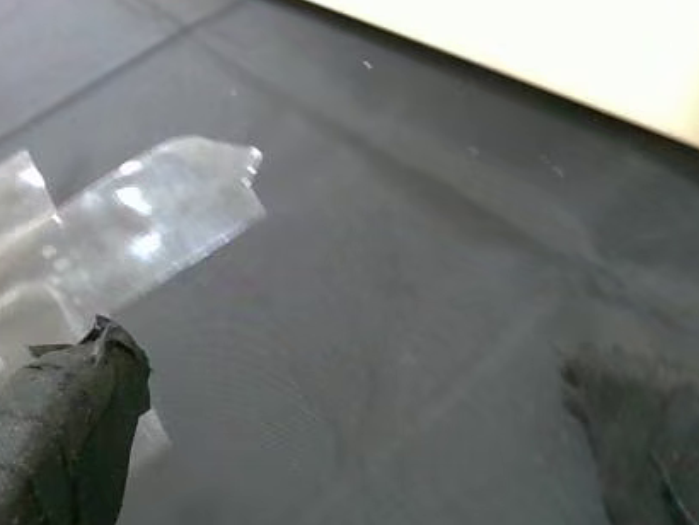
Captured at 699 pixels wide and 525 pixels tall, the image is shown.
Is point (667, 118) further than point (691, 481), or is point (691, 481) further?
point (667, 118)

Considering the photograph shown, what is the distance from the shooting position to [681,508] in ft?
0.25

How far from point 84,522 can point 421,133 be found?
5.74 inches

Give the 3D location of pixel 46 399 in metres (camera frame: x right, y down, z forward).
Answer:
(-0.034, 0.015, 0.075)

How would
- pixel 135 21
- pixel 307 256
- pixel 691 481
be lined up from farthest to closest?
pixel 135 21
pixel 307 256
pixel 691 481

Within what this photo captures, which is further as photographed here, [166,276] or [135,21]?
[135,21]

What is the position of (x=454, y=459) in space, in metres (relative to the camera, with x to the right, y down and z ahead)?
(0.019, 0.036, 0.126)

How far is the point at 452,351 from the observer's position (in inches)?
5.59

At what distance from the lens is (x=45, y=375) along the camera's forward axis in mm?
79

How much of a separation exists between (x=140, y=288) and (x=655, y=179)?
13.0cm

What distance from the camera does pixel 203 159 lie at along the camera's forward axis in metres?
0.22

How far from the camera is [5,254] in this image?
215 millimetres

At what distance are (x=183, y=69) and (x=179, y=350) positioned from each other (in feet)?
0.48

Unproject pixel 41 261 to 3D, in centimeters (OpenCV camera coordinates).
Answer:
(-9.3, 0.0, 20.6)

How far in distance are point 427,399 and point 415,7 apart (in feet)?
0.44

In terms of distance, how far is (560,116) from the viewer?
0.18 m

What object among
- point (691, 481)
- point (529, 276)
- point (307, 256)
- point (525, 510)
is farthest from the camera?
point (307, 256)

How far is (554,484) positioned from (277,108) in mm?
153

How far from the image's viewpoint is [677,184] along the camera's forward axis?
0.16m

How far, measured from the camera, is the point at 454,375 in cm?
13.8

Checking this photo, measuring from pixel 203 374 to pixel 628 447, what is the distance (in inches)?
3.78

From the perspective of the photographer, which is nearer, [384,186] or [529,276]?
[529,276]

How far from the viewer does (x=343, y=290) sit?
163 mm
